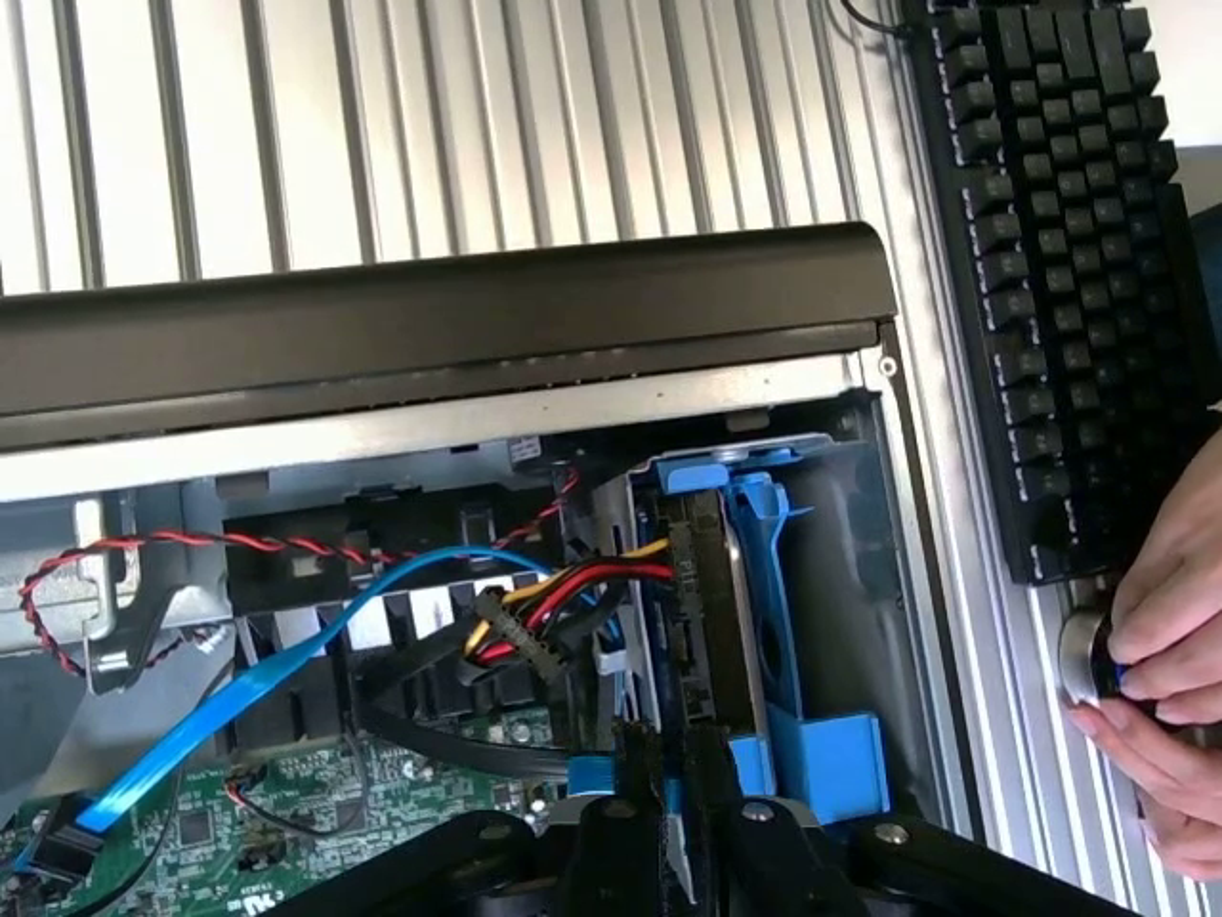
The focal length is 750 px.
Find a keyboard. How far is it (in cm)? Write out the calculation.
Pixel: (1079, 297)
Opposite edges: (954, 296), (1192, 251)
Size in pixels = √((1192 − 954)² + (296 − 251)²) = 242 px
Actual size ≈ 12.2 cm
Depth = focal length × actual size / size in pixels = 750 × 12.2 / 242 = 37.8 cm
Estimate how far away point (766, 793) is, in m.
0.195
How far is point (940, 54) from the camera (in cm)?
37.6
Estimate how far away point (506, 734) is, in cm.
31.6
